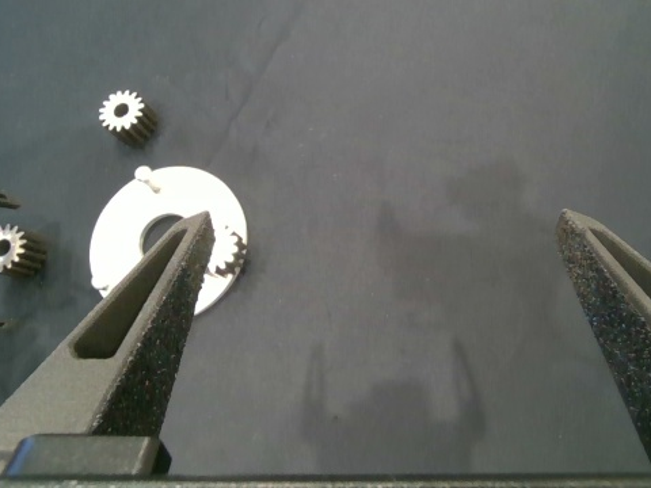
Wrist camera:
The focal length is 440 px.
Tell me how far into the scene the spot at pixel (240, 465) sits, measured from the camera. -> Depth: 33.3 cm.
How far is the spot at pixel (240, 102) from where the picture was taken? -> About 42.3 cm from the camera.
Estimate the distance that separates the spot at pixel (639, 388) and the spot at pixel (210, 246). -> The distance is about 10.7 cm.
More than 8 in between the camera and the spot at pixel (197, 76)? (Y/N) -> Y
